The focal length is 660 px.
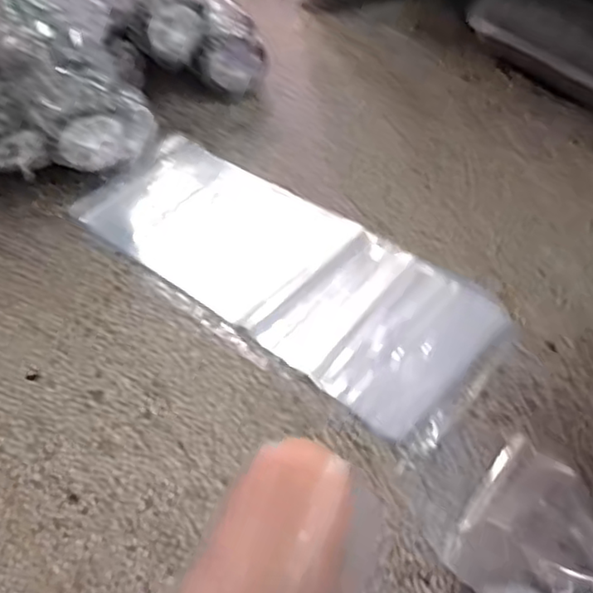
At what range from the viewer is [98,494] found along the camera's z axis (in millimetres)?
975

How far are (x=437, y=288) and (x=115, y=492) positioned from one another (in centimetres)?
67.5

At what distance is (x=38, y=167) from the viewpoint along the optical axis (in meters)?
1.347

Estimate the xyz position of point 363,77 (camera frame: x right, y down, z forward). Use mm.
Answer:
(174, -566, 1736)

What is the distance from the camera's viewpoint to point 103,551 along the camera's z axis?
0.923 m

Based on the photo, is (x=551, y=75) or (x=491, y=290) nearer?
(x=491, y=290)

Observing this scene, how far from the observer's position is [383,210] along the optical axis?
4.600 feet

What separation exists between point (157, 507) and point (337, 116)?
3.400 ft

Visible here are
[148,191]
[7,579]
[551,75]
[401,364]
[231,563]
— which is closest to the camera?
[231,563]

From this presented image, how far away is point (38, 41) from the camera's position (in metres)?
1.206

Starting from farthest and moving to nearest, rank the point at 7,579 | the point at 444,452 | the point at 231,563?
the point at 444,452
the point at 7,579
the point at 231,563

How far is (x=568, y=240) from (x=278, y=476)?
1034mm

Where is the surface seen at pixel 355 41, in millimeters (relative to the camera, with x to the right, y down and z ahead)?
(163, -707, 1860)

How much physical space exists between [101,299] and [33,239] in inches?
9.30

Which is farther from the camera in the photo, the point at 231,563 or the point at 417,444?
the point at 417,444

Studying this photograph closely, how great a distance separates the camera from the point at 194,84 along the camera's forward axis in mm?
1611

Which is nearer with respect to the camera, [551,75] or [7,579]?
[7,579]

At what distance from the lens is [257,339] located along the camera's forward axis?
1141mm

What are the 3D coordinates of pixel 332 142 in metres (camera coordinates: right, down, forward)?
(0.083, -0.358, 1.550)

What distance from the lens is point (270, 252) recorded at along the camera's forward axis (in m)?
1.303

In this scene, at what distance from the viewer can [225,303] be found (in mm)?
1207

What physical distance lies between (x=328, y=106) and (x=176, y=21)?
40.6 cm

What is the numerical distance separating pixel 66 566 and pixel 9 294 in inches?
21.74
